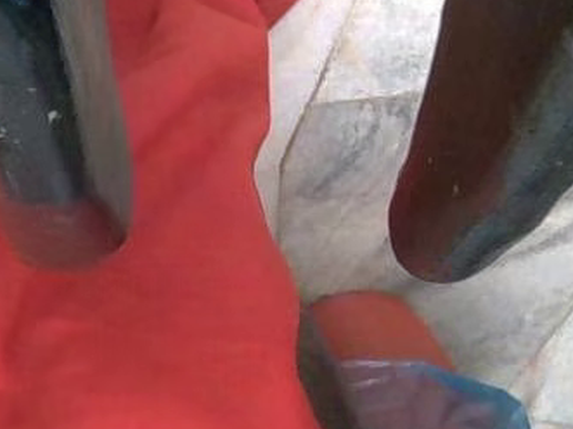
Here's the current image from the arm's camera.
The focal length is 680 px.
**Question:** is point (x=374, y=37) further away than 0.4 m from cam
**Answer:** Yes

